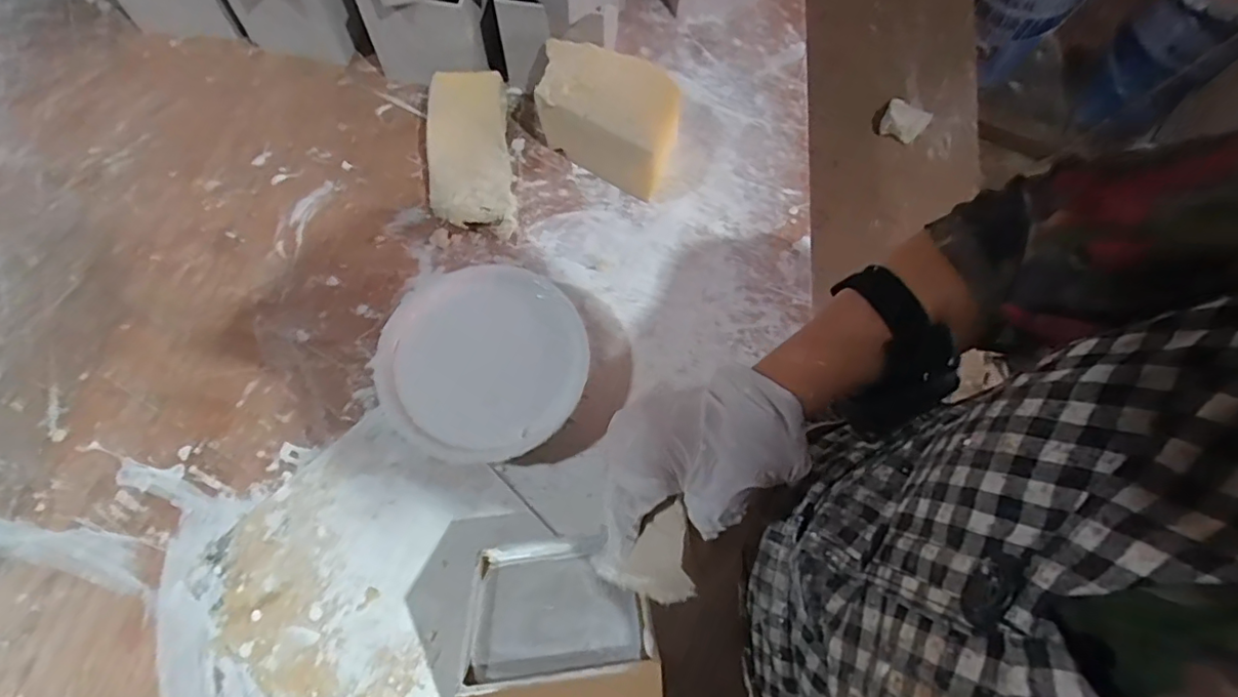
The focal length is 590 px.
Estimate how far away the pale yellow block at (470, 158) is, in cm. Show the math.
Endpoints: (463, 71), (473, 224)
Real size ≈ 16.1 cm
Apparent size = √((473 − 463)² + (224 − 71)²) = 153 px
Depth = focal length × real size ÷ apparent size = 590 × 16.1 ÷ 153 = 62.1 cm
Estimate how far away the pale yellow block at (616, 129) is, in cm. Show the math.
Endpoints: (534, 89), (676, 141)
Real size ≈ 15.8 cm
Apparent size = √((676 − 534)² + (141 − 89)²) = 151 px
Depth = focal length × real size ÷ apparent size = 590 × 15.8 ÷ 151 = 61.7 cm
